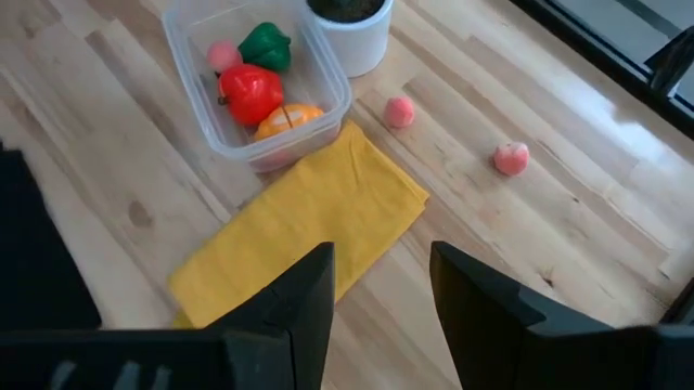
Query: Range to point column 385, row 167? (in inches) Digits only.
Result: 13.6
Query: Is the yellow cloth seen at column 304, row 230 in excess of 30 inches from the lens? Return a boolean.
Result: False
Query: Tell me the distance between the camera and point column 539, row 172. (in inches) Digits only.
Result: 14.2
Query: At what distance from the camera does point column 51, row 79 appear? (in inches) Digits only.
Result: 15.1
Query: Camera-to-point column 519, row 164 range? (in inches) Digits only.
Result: 13.2
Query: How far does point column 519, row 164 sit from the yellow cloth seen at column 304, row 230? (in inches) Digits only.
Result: 8.5
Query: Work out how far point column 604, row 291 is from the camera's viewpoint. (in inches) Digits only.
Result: 12.9
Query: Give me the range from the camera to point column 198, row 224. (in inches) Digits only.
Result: 13.3
